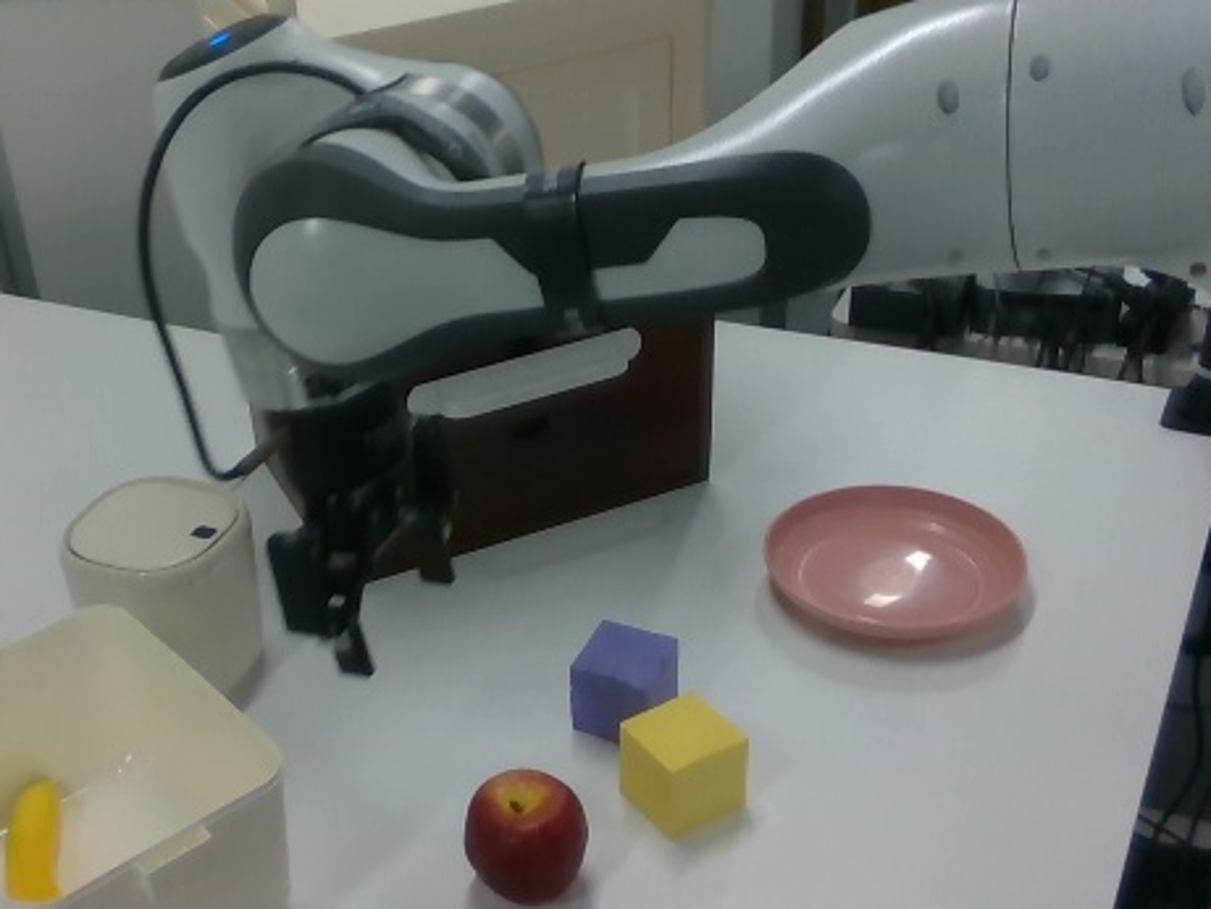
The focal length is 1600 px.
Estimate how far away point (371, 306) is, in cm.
64.5
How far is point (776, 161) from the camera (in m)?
0.59
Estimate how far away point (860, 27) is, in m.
0.62
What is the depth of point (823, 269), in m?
0.60
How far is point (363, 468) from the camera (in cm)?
82.8
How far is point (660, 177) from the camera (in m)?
0.60
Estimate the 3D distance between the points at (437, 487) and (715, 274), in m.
0.35
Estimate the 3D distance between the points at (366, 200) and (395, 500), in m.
0.28
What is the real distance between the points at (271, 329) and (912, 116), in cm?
26.5
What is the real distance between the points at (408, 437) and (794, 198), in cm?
30.3
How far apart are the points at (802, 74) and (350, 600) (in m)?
0.37
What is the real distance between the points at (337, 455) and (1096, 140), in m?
0.39
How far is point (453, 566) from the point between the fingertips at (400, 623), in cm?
4.8
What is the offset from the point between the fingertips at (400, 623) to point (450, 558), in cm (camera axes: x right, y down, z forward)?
2.9, -3.7, 1.6
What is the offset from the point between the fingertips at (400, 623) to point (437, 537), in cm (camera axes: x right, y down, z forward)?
2.1, -5.0, 0.8
